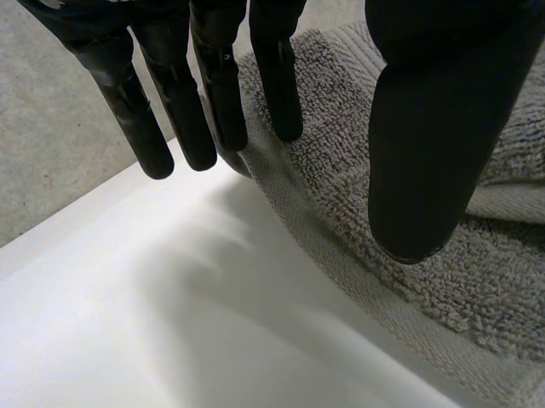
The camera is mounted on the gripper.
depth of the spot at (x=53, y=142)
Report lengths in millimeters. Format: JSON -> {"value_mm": 470}
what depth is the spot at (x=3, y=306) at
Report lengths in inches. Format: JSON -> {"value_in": 11.6}
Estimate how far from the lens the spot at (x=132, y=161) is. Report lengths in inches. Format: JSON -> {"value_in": 21.2}
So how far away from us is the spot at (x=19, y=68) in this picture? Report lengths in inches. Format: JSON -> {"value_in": 17.1}
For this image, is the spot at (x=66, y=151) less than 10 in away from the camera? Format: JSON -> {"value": false}
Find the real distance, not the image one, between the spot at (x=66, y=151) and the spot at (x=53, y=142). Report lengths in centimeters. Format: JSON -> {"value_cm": 2.0}
